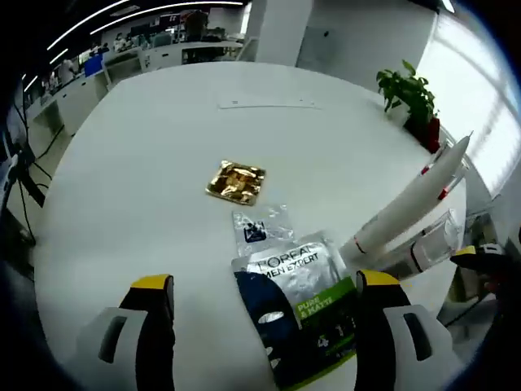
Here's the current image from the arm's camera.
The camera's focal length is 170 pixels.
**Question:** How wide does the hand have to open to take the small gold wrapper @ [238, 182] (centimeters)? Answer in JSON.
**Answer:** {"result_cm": 6.0}

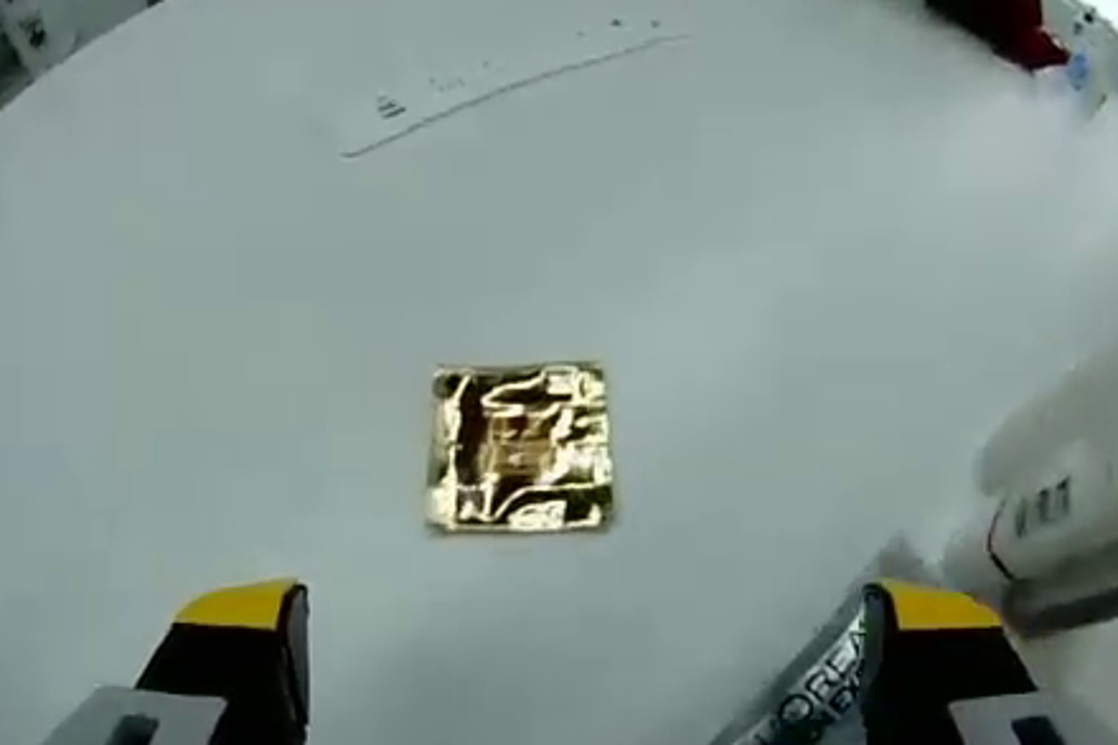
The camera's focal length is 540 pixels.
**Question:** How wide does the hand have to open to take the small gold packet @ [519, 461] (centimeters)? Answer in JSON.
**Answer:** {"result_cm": 6.2}

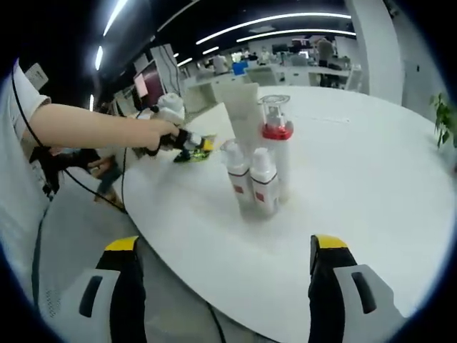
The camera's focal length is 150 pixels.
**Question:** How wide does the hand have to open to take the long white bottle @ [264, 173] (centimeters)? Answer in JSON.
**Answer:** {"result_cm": 3.4}

